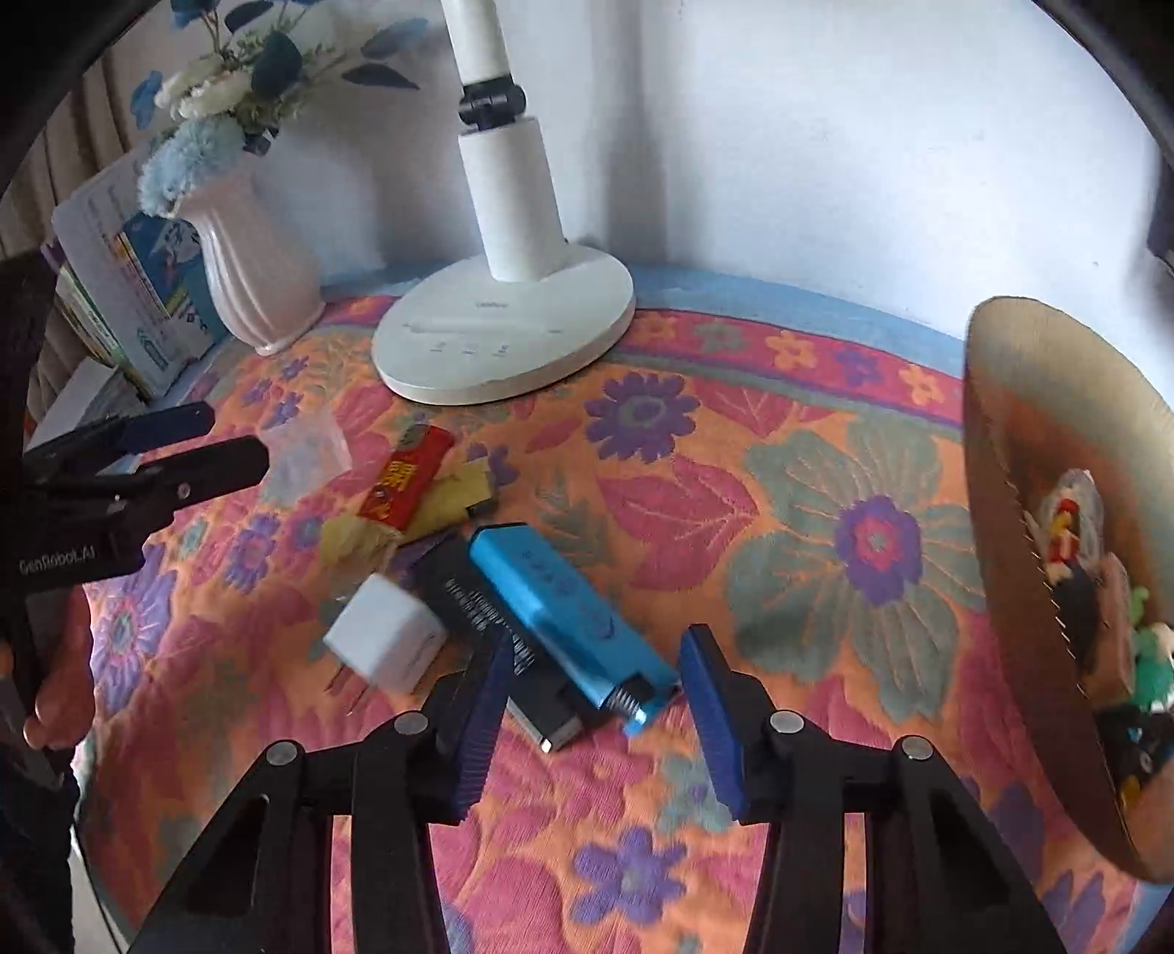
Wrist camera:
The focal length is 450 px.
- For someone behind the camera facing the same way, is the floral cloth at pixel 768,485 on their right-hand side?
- Yes.
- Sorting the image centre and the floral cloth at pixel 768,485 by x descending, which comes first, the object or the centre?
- The object.
